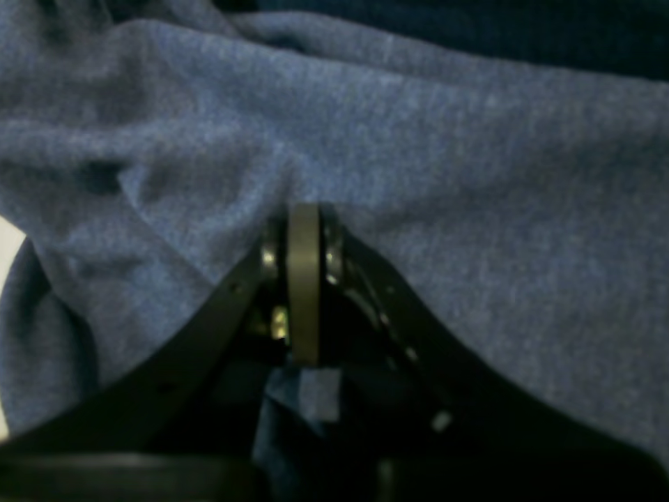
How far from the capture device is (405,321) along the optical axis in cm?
7.3

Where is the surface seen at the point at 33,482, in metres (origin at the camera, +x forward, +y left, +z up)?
(0.036, 0.029, -0.022)

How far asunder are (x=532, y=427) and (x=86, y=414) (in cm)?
6.0

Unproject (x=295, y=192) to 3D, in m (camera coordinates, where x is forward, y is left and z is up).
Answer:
(0.113, 0.011, 0.017)

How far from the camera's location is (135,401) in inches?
2.12

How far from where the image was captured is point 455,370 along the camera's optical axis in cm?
6.2

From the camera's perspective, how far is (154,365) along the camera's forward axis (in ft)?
0.200

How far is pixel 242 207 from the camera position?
113 millimetres

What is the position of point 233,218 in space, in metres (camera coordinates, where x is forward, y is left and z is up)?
(0.112, 0.030, 0.009)

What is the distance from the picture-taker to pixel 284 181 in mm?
113

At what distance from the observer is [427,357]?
0.211ft

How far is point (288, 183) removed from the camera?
4.46 inches

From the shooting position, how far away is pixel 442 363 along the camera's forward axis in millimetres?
63
